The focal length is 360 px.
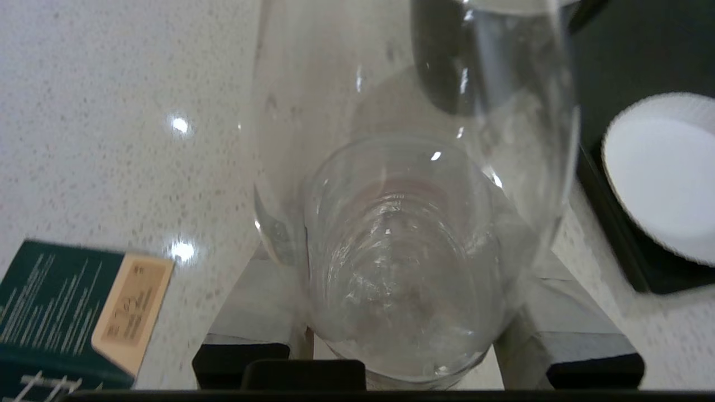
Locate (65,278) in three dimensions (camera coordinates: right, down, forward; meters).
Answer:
(-0.177, 0.043, 0.218)

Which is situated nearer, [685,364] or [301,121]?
[685,364]

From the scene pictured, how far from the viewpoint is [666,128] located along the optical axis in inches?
8.70

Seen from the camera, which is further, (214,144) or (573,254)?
(214,144)

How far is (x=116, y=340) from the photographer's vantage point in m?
0.203

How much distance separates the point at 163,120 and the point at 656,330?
1.077ft

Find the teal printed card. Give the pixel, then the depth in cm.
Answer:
(61, 312), 21.1 cm

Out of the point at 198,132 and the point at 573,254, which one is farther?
the point at 198,132

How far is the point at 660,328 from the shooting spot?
19.0cm

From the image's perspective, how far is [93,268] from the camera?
22.0 centimetres

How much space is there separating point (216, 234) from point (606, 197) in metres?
0.229

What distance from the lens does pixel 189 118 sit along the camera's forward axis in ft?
0.851

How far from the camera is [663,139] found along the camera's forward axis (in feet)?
0.718

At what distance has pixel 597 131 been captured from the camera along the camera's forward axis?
224 mm

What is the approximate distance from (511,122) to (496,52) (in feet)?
0.188

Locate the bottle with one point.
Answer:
(403, 268)

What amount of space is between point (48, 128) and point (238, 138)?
14.4 cm

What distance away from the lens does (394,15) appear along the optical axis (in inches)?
11.25

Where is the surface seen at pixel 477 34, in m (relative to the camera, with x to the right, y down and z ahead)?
(0.087, -0.128, 0.269)
